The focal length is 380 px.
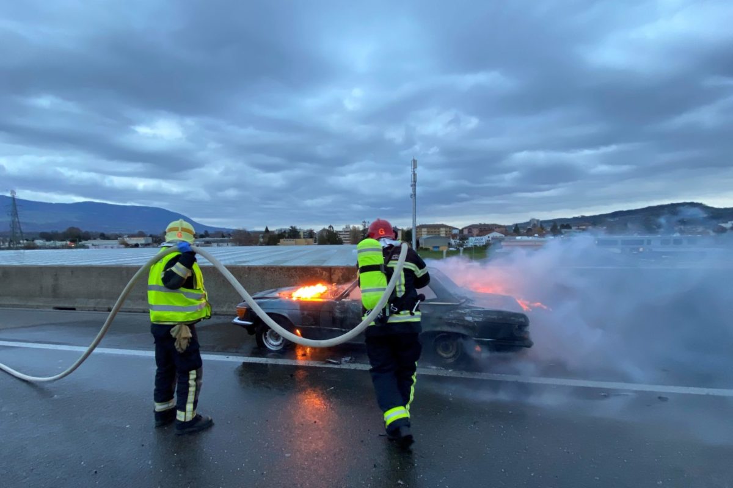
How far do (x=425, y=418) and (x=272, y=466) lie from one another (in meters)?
1.42

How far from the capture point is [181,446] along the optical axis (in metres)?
3.04

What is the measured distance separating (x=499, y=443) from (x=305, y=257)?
24.9 metres

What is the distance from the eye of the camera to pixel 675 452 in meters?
2.94

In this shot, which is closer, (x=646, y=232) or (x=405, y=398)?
(x=405, y=398)

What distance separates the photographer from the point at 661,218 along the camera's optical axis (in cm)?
1233

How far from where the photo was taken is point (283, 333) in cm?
354

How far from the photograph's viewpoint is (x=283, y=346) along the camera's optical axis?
5531mm

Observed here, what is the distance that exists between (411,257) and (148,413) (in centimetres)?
290

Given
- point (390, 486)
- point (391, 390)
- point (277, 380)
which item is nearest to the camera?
point (390, 486)

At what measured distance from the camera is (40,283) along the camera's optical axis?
9281 millimetres

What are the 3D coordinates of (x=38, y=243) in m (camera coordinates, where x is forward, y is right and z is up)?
(44.75, -38.43, 0.11)

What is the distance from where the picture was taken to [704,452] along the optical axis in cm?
294

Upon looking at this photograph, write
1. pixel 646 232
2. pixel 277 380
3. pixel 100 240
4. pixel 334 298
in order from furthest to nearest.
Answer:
pixel 100 240, pixel 646 232, pixel 334 298, pixel 277 380

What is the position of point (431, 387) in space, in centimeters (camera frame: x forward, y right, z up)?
(421, 72, -159)

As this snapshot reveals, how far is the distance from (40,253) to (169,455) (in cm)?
3782

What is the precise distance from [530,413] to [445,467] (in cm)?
126

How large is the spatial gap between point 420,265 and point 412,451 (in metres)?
1.52

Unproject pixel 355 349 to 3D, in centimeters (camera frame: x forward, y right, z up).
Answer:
(545, -15, -151)

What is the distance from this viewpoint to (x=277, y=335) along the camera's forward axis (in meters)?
5.49

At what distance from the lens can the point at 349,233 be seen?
1548 inches

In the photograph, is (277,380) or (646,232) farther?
(646,232)

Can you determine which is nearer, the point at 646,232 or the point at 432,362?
the point at 432,362
